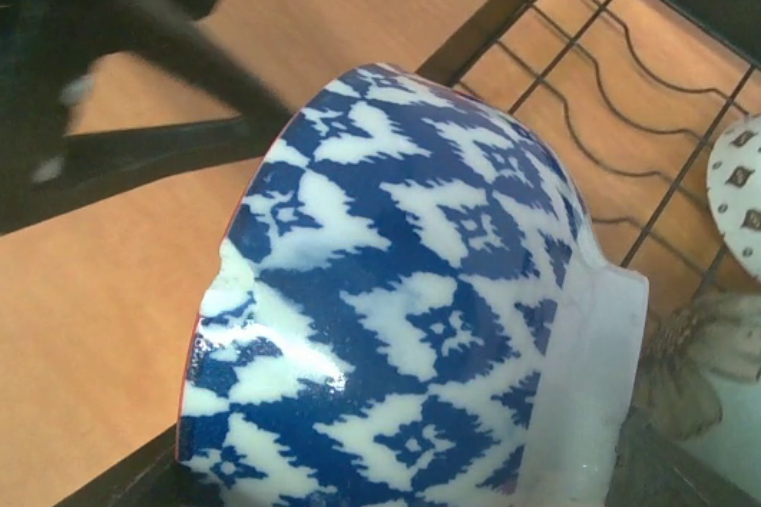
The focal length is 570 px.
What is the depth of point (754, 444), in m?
0.20
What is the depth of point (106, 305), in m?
0.25
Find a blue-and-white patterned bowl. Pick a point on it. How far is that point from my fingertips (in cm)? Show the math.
Where the fingertips would meet: pixel (408, 450), depth ≈ 9.5 cm
Blue-and-white patterned bowl: pixel (413, 358), depth ≈ 7.5 cm
Forward = object depth − fingertip depth = 7.5 − 9.5 = -2.0 cm
Right of the fingertips ≈ 0.1 cm
Down from the fingertips ≈ -1.9 cm
Straight-line distance = √(forward² + right² + down²) = √((-2.0)² + 0.1² + (-1.9)²) = 2.8 cm
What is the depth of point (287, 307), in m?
0.07
